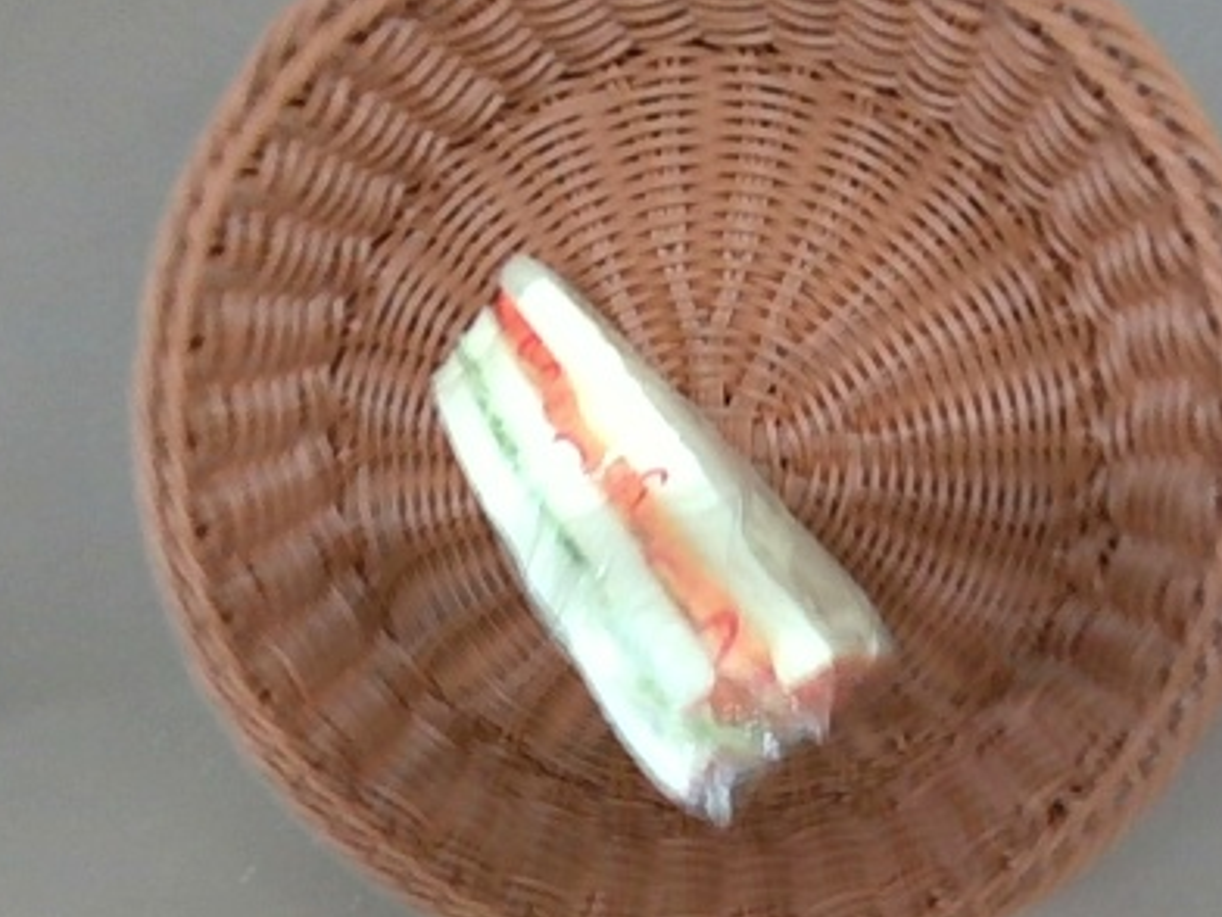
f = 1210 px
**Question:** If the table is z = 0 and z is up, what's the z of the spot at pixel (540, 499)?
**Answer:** Its height is 77 mm.

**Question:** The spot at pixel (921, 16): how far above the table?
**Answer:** It's 39 mm up.

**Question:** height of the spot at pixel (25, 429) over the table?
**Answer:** Its height is 0 mm.

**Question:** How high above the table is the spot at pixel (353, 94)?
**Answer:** It's 39 mm up.

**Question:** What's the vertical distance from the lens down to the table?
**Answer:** It's 359 mm up.

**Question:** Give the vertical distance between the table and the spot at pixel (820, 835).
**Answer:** It's 23 mm up.

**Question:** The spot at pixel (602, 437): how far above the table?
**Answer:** Its height is 79 mm.

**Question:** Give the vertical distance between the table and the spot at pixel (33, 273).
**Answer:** It's 0 mm up.

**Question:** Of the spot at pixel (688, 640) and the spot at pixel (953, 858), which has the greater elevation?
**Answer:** It's the spot at pixel (688, 640).

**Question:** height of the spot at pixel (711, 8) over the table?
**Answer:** Its height is 22 mm.

